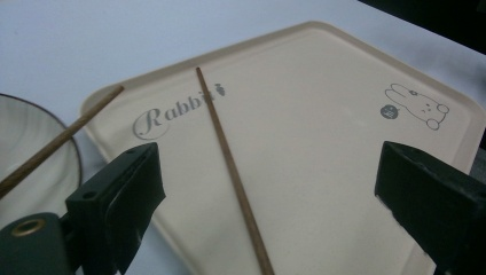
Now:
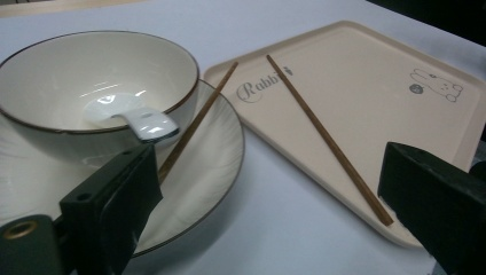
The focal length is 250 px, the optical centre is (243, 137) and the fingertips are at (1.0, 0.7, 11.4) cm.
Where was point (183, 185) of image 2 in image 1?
out of view
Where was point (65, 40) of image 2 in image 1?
out of view
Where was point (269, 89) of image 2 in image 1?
[183, 118]
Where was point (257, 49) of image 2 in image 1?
[181, 61]
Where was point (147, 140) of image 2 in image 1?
out of view
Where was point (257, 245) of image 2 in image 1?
out of view
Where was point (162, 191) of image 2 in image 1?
out of view
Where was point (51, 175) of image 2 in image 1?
out of view
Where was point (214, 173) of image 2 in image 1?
out of view
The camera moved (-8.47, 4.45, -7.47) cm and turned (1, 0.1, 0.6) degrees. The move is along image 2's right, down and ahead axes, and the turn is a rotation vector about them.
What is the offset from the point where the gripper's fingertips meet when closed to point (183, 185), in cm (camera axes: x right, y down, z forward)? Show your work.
Match in image 1: out of view, so can't triangulate
Depth by eye ≈ 18.5 cm
Right of the camera = (x - centre x) · depth / focal length = (183 - 243) · 18.5 / 250 = -4.4 cm
Down from the camera = (y - centre y) · depth / focal length = (185 - 137) · 18.5 / 250 = 3.6 cm
From the fingertips = (right, down, depth) - fingertips = (-4.4, 3.6, 18.5) - (1.0, 0.7, 11.4) = (-5.4, 2.9, 7.1) cm
If I closed now, would that point be between the fingertips? no
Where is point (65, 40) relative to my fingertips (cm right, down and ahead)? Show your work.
Match in image 1: out of view, so can't triangulate
Depth by eye ≈ 17.9 cm
Right of the camera ≈ -12.9 cm
Down from the camera ≈ -7.1 cm
From the fingertips = (right, down, depth) - fingertips = (-12.9, -7.1, 17.9) - (1.0, 0.7, 11.4) = (-13.9, -7.8, 6.5) cm
If I closed now, would that point be between the fingertips? no
